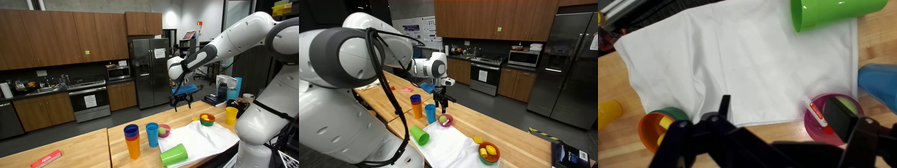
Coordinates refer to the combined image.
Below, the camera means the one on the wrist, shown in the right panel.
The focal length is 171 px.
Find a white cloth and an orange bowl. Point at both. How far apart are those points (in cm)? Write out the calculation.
White cloth: at (759, 65), depth ~ 41.0 cm
Orange bowl: at (650, 130), depth ~ 45.4 cm
Gap across the image ~ 33.1 cm
Depth gap = 45.4 - 41.0 = 4.4 cm
Total distance = sqrt(gap across the image**2 + depth gap**2) = sqrt(33.1**2 + 4.4**2) = 33.4 cm
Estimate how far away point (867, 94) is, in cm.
38.8
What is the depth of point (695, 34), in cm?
41.4
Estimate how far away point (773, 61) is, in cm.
40.3
